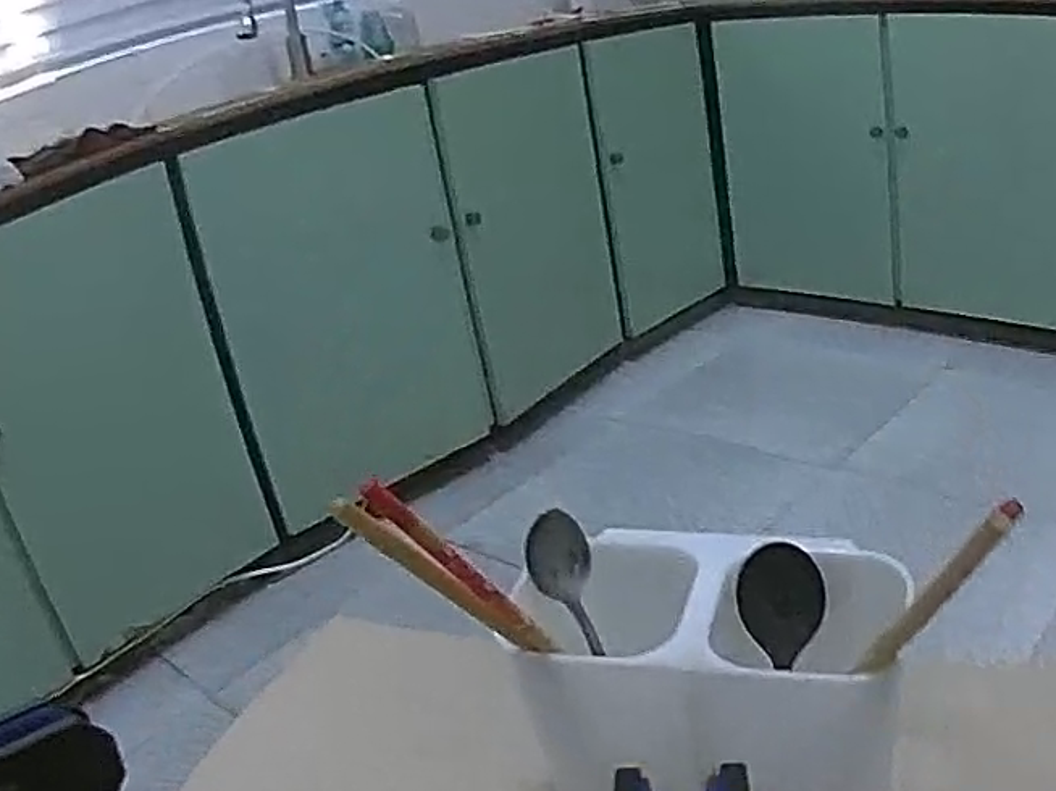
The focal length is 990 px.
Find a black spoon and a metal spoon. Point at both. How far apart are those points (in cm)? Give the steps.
Black spoon: pixel (780, 604), depth ≈ 37.3 cm
Metal spoon: pixel (561, 554), depth ≈ 39.1 cm
Difference in the image plane ≈ 8.7 cm
Depth difference = 39.1 - 37.3 = 1.8 cm
Total distance = √(difference in the image plane² + depth difference²) = √(8.7² + 1.8²) = 8.9 cm
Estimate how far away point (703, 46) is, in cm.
215.9
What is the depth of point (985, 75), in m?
1.813
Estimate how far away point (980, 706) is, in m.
0.466
